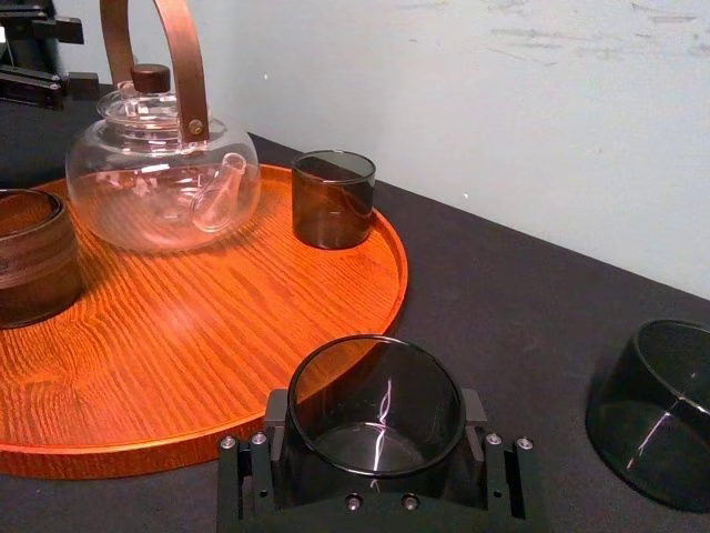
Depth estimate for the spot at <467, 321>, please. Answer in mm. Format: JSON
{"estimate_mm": 300}
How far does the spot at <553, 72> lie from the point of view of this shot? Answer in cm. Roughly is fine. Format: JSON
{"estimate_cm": 36}
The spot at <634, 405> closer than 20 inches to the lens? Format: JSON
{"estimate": true}
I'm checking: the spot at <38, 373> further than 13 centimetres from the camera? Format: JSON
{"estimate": true}
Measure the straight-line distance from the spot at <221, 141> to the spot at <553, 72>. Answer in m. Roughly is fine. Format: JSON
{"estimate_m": 0.28}
